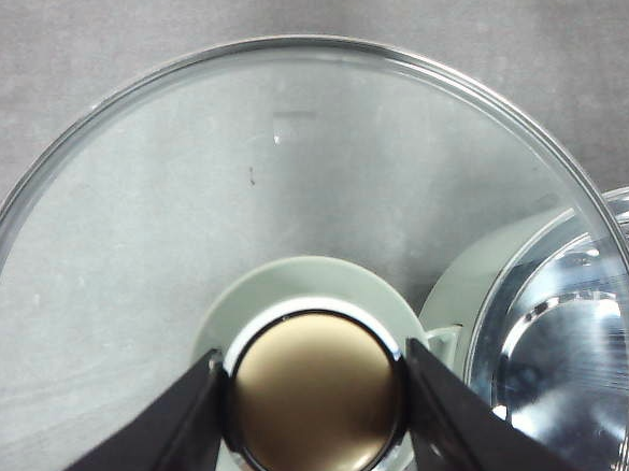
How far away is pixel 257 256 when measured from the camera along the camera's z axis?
1.295 feet

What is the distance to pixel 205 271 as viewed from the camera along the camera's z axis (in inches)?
15.40

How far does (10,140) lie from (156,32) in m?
0.15

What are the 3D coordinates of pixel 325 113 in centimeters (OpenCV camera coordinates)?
(0.9, -10.3, 41.3)

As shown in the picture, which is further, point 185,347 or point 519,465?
point 185,347

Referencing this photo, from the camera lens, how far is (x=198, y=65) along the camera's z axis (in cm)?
17.4

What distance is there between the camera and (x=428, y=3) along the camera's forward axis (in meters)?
0.43

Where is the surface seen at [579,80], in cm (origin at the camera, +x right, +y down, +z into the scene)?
(22.7, -13.3, 41.9)

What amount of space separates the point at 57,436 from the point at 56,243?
0.481ft

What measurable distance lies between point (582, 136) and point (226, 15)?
1.056ft

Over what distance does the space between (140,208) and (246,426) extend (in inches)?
13.01

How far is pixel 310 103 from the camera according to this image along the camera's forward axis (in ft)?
1.36

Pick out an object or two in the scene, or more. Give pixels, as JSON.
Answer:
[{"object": "sage-green steamer", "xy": [566, 339]}]

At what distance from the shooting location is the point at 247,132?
0.41m

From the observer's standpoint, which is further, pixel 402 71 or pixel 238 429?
pixel 402 71

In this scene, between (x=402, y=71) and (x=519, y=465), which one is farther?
(x=402, y=71)

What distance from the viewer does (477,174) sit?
0.41m

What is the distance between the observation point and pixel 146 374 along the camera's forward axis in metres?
0.38
